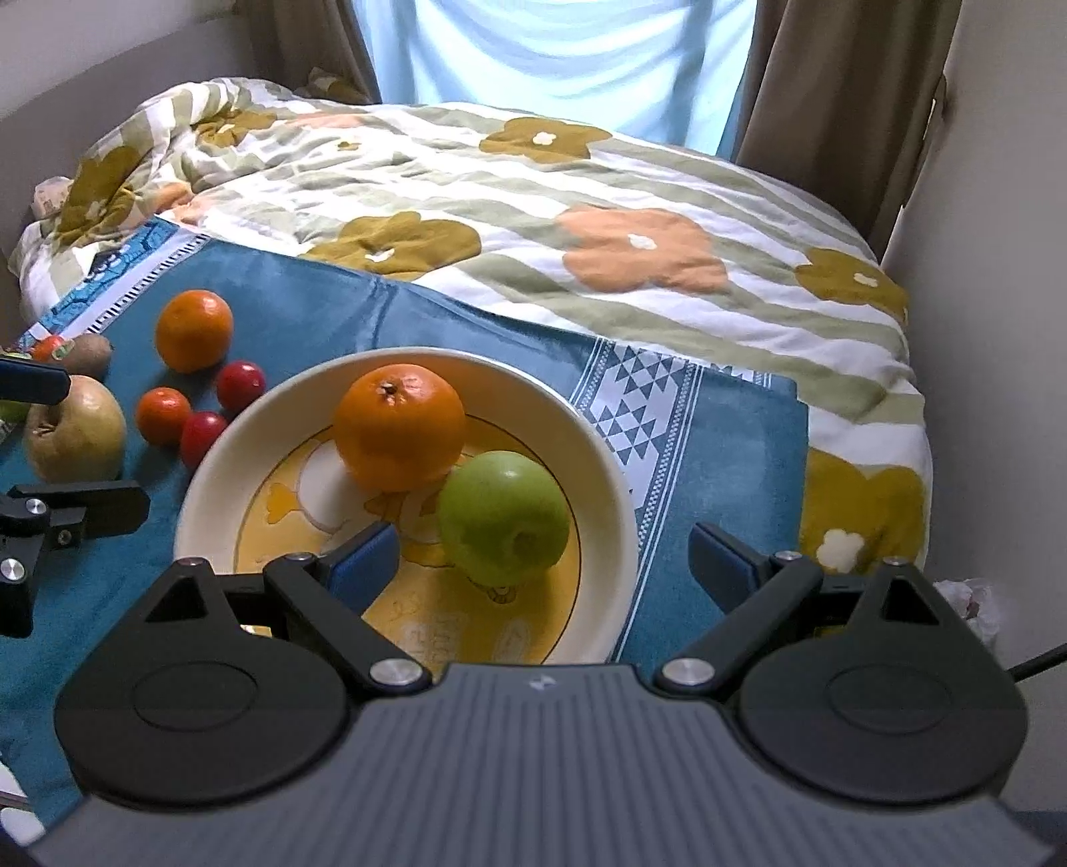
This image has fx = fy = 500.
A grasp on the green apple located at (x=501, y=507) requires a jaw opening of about 5.1 centimeters.
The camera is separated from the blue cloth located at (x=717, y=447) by 26.2 centimeters.
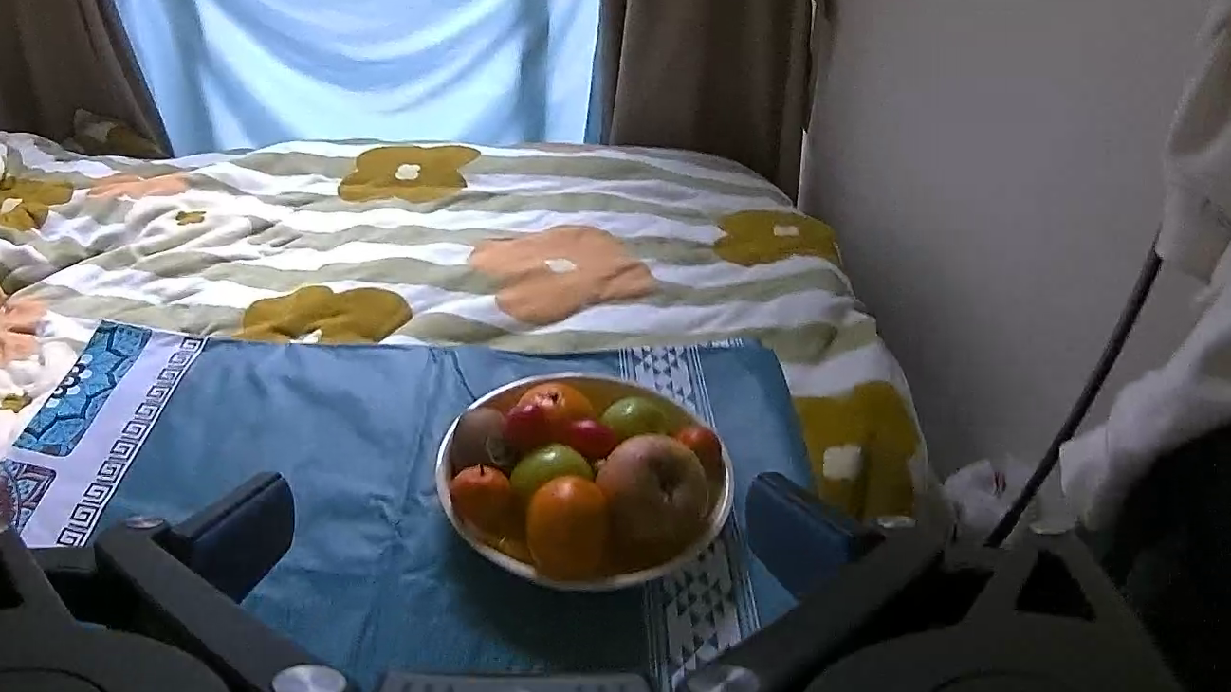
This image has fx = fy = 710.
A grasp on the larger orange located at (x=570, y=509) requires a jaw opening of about 4.7 centimeters.
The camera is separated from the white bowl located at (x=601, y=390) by 54.2 centimeters.
